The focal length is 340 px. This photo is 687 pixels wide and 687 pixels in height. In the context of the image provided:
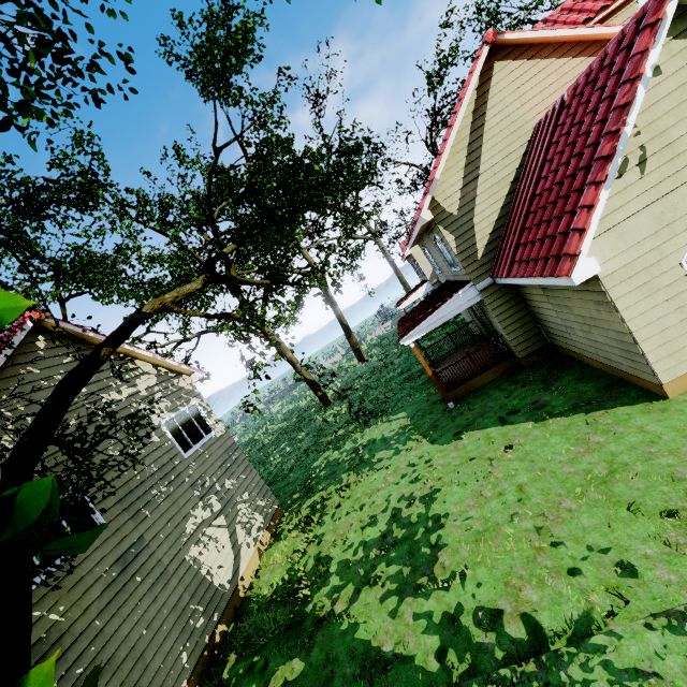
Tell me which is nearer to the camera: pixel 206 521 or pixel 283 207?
pixel 283 207

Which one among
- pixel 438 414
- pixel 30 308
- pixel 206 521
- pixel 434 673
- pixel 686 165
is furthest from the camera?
pixel 438 414

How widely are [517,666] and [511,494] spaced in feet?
10.5

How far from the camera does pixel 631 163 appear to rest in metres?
6.30

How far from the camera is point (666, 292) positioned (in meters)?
6.57

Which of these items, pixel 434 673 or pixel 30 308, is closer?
pixel 434 673

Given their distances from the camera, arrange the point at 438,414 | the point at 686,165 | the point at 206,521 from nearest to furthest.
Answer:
the point at 686,165, the point at 206,521, the point at 438,414

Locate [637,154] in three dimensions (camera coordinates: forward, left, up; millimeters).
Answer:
(6262, -5352, 3454)

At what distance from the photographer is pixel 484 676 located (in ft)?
15.1

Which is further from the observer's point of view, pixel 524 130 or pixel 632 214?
pixel 524 130

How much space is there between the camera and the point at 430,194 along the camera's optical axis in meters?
11.2

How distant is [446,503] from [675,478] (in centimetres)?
428

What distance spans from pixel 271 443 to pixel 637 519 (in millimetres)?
23457

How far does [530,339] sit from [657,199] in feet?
19.9

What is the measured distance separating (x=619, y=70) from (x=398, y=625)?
10.9 meters

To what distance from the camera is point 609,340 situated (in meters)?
7.79

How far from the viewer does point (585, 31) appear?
9852 millimetres

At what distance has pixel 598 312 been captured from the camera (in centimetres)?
748

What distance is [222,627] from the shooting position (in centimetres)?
883

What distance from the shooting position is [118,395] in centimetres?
995

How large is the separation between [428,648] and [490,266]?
33.8 ft

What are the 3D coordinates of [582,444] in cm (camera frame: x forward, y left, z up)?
(725, -504, -214)

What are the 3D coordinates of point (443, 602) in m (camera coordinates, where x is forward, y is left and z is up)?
(5.95, -1.74, -4.49)
